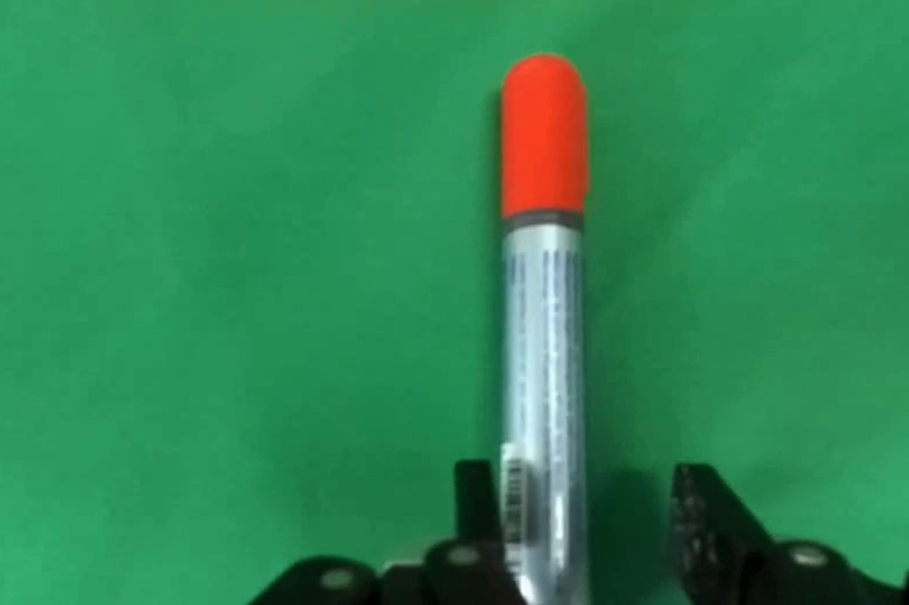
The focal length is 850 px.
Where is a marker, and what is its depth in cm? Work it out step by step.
Pixel: (544, 369)
Endpoints: (504, 343), (584, 342)
Span in pixels = √((584 − 504)² + (343 − 342)²) = 80 px
Physical span ≈ 1.7 cm
Depth = focal length × physical span ÷ span in pixels = 850 × 1.7 ÷ 80 = 18.1 cm
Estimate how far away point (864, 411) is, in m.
0.18
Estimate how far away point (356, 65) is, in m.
0.21
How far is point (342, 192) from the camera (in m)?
0.20
